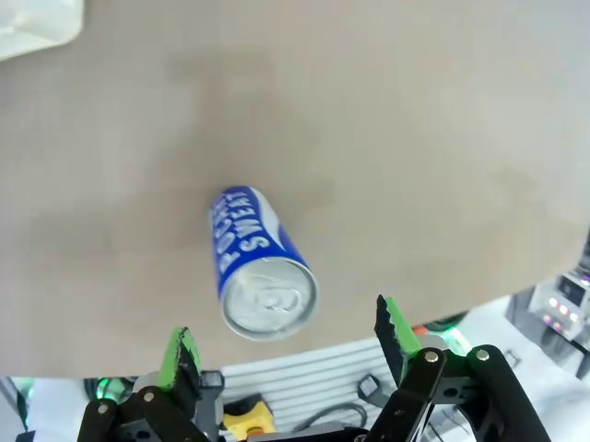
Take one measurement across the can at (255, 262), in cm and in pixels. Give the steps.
Real span ≈ 4.6 cm
Edges: (216, 282), (293, 244)
Span in the image = √((293 − 216)² + (282 − 244)²) = 86 px
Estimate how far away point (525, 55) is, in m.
0.30
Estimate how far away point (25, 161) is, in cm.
20.8
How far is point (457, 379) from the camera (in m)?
0.09
